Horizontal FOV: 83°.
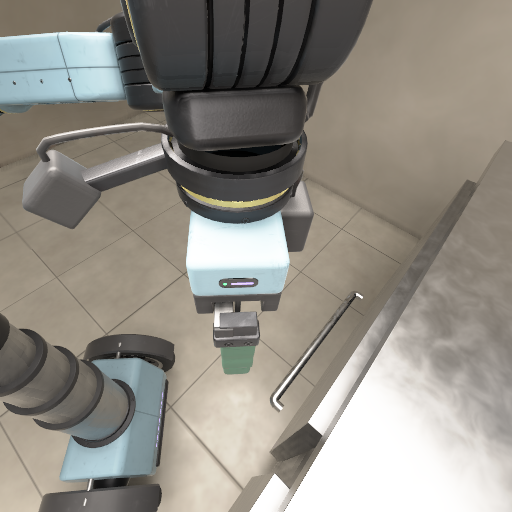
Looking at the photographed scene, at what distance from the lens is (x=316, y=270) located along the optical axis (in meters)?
1.783

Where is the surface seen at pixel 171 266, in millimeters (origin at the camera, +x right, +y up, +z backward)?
(-509, -63, -1733)

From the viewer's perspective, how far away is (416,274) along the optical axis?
2.550 ft

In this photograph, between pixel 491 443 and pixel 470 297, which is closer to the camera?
pixel 491 443

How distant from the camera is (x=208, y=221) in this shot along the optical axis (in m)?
0.143

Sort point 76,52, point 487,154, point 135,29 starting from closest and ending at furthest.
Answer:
point 135,29
point 76,52
point 487,154

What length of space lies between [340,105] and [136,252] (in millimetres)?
1582

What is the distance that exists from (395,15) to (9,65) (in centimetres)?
172.2

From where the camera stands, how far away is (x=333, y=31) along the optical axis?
8.5 centimetres

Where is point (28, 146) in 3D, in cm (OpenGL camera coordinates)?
(-178.3, 85.8, -225.5)

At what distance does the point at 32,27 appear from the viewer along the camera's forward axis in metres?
1.904

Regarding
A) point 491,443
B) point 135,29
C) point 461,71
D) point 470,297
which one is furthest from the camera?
point 461,71

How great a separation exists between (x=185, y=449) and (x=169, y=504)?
0.572ft

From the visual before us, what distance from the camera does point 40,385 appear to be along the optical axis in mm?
550

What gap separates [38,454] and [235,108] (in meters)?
1.582

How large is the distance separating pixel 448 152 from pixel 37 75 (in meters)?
1.849

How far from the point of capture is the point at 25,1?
181.6 cm

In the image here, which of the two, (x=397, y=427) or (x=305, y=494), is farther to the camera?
(x=397, y=427)

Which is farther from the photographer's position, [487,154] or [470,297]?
[487,154]

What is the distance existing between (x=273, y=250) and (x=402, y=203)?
2076 millimetres

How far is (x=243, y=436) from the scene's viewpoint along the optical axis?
1.222 meters

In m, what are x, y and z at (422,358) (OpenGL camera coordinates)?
(0.308, -0.189, -0.532)

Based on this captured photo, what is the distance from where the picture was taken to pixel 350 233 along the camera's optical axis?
1.997 meters
